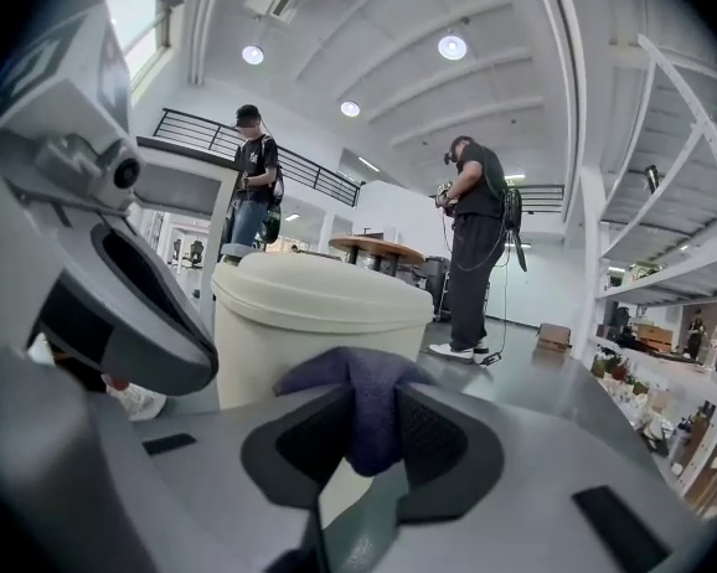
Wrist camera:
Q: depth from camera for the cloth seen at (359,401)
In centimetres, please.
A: around 9.5 centimetres
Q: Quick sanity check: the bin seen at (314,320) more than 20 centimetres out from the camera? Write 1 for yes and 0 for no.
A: 0
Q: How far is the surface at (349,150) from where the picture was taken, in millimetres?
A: around 5544 millimetres
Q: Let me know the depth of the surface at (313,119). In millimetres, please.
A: around 4516 millimetres
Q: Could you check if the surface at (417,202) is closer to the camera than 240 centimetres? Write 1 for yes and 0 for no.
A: 0
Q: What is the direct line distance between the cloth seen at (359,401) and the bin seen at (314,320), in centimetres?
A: around 5.3 centimetres
